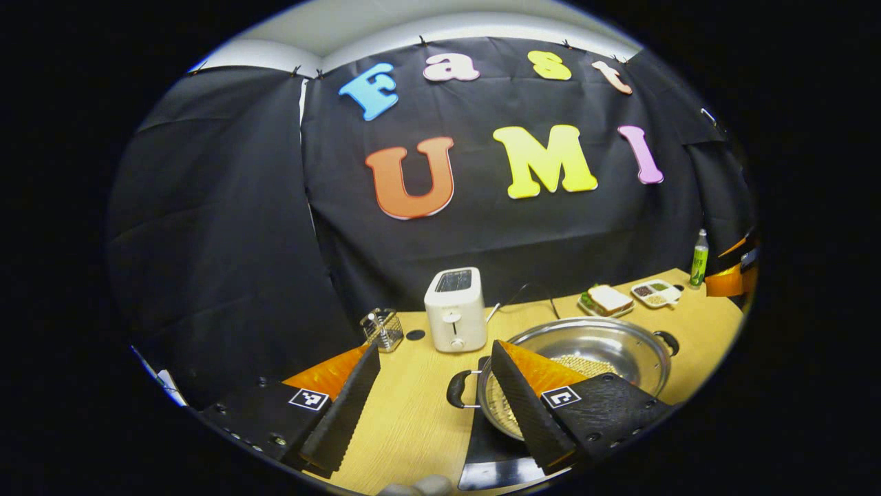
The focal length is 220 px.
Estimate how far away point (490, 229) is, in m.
0.687
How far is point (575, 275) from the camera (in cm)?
66.4
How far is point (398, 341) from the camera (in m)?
0.505
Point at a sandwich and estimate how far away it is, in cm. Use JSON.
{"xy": [607, 302], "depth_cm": 44.5}
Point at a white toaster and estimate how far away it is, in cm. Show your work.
Position in the image: (454, 295)
Edge pixels: (427, 314), (483, 306)
Size in pixels = √((483 − 427)² + (314 − 306)²) = 57 px
Real size ≈ 11.5 cm
Distance = focal length × real size ÷ size in pixels = 220 × 11.5 ÷ 57 = 44.4 cm
